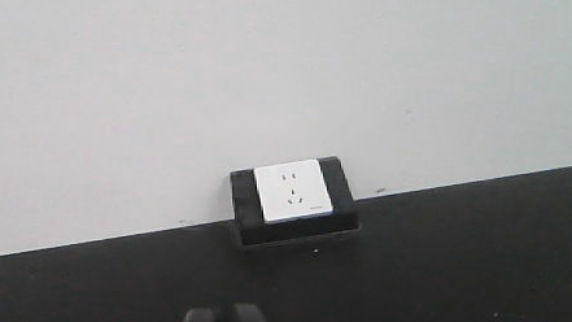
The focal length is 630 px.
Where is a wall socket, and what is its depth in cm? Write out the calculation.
Location: (292, 188)
Edges: (260, 196), (325, 185)
Span in pixels = √((325 - 260)² + (196 - 185)²) = 66 px
Actual span ≈ 8.4 cm
Distance from the camera = focal length × actual span / span in pixels = 630 × 8.4 / 66 = 80.2 cm
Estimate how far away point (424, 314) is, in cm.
59.2
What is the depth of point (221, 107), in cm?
80.2
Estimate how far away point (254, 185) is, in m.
0.809
